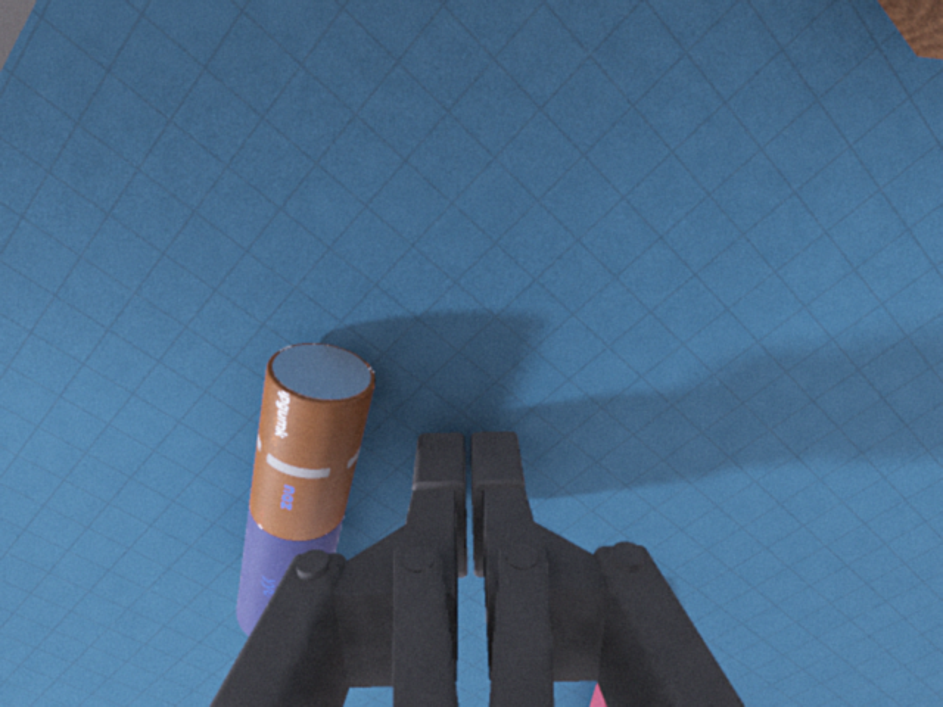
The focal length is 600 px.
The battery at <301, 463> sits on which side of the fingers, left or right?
left
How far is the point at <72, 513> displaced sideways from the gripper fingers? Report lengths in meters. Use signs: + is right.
-0.086
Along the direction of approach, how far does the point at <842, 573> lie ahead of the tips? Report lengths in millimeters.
7
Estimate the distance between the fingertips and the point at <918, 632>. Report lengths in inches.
5.2
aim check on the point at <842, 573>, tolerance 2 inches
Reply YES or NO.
NO
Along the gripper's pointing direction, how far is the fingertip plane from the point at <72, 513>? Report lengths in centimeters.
0.5
